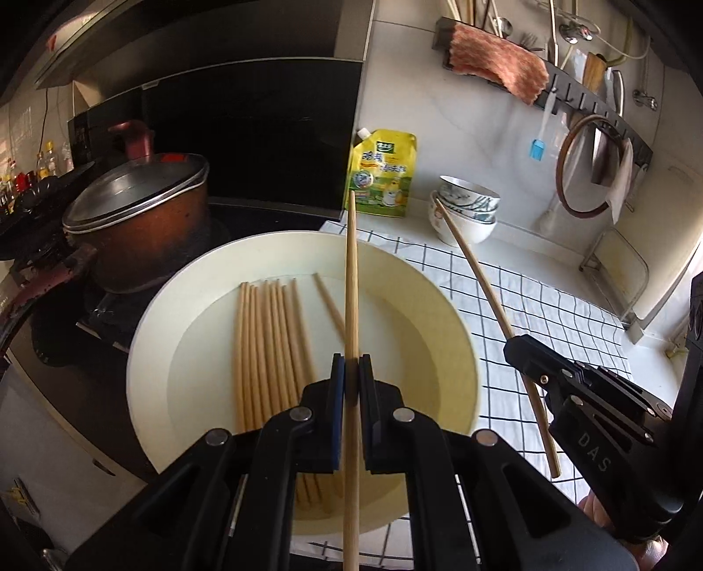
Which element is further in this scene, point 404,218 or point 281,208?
point 404,218

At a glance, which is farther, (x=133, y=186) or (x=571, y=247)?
(x=571, y=247)

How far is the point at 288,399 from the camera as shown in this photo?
209 mm

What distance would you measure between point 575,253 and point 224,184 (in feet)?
2.864

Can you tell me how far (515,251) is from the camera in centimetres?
53.4

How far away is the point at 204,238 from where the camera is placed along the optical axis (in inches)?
10.76

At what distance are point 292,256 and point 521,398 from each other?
1.079ft

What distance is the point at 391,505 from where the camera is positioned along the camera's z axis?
0.433ft

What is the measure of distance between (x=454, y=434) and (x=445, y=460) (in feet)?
0.061

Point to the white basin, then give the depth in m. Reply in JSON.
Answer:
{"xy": [145, 352], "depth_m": 0.173}

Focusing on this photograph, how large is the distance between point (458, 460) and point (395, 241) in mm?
404

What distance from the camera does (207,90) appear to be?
0.336 m

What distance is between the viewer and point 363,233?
1.450 ft

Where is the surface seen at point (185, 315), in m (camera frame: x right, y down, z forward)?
(-0.171, 0.021, 0.240)

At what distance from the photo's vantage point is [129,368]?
0.145 m

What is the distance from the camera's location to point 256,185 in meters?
0.472

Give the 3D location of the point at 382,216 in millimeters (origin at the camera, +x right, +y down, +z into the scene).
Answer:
(64, -158, 527)
